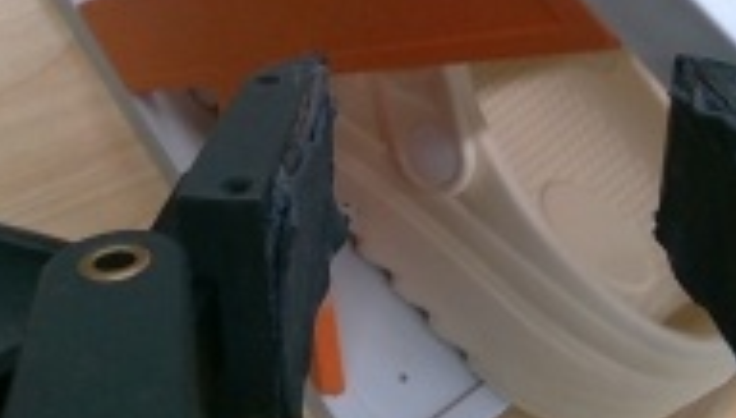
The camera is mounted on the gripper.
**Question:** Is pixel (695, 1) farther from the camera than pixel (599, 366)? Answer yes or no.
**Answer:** No.

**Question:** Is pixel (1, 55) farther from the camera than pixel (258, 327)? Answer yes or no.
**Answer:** Yes.

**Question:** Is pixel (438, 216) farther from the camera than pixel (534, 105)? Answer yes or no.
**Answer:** No.

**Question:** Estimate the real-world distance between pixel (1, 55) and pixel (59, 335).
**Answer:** 225 millimeters.

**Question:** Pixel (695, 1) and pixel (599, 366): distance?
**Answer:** 142 millimeters.

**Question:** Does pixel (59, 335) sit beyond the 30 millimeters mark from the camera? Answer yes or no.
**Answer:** Yes.

